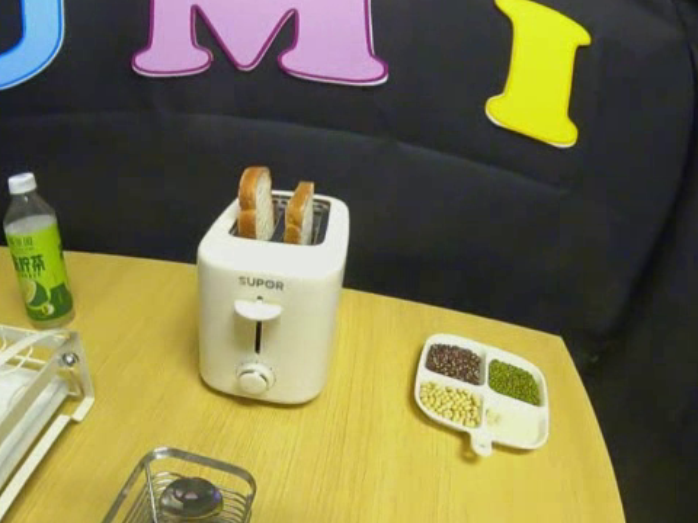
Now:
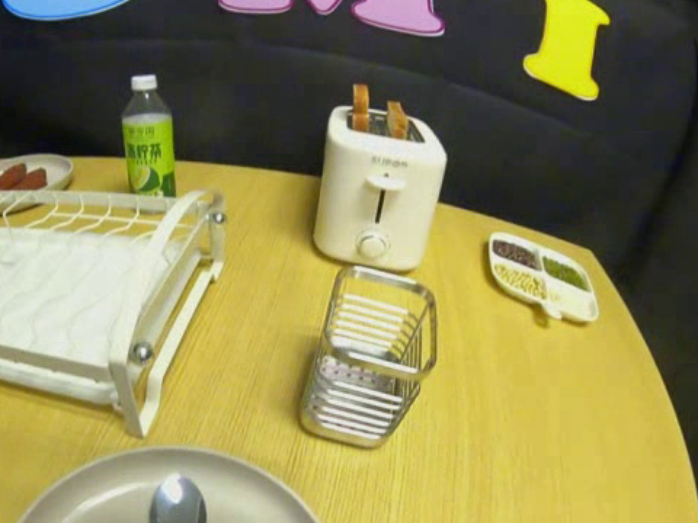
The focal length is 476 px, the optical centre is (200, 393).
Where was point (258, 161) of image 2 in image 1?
[178, 255]
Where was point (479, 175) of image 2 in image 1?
[428, 254]
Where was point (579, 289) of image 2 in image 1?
[529, 404]
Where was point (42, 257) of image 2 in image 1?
out of view
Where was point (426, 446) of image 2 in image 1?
out of view
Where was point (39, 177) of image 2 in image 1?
out of view
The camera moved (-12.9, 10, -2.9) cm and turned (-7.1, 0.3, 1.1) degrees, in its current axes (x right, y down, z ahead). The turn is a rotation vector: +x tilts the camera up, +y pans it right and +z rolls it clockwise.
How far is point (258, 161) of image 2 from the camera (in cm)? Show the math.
In image 1: (178, 255)
Lens distortion: too large to triangulate
Depth by eye: about 70.0 cm
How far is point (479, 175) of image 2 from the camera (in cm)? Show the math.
In image 1: (428, 254)
Lens distortion: too large to triangulate
Depth by eye: about 60.9 cm
